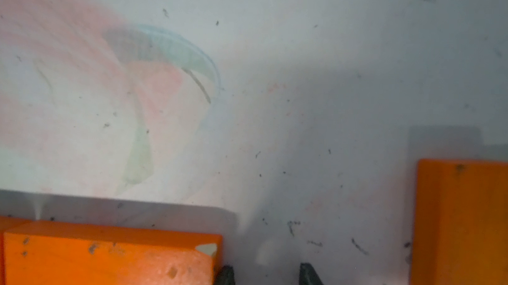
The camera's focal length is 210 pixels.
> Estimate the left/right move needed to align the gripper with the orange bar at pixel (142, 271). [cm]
The TCP must translate sideways to align with the orange bar at pixel (142, 271), by 4.9 cm to the left.
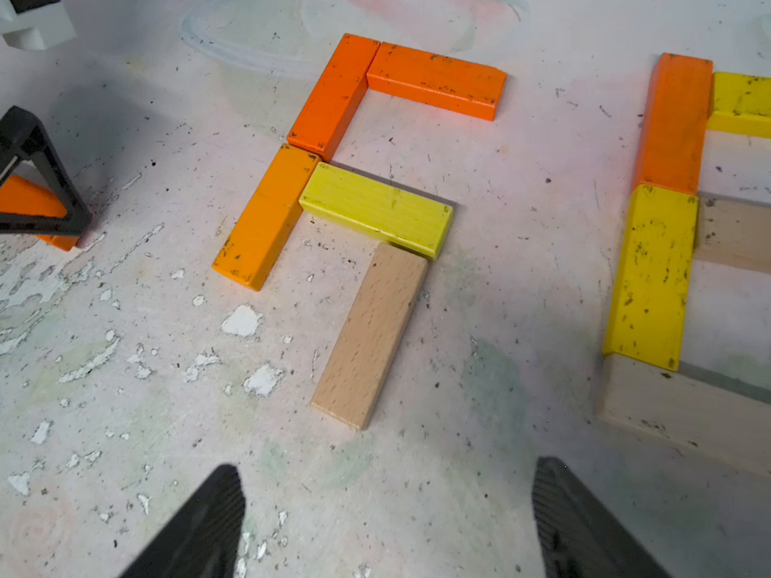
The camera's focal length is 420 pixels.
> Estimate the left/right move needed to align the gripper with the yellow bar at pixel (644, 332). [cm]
The TCP must translate sideways to align with the yellow bar at pixel (644, 332), by 12.8 cm to the right.
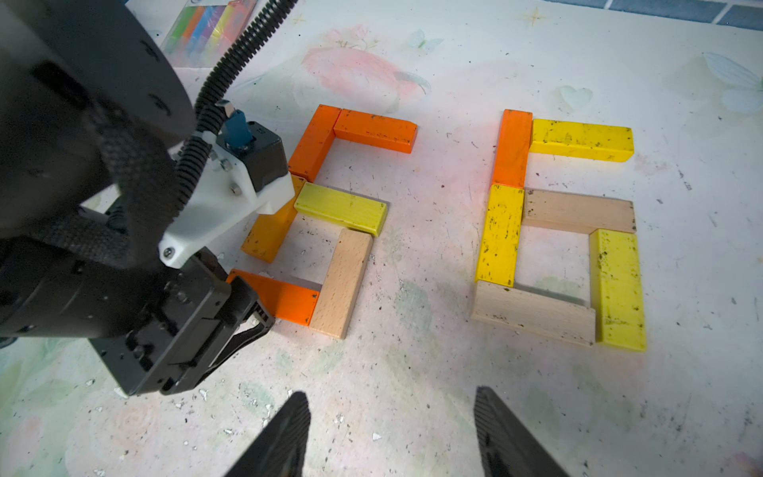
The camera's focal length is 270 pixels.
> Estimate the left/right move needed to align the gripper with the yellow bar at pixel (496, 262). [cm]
The TCP must translate sideways to align with the yellow bar at pixel (496, 262), by 9.4 cm to the right.
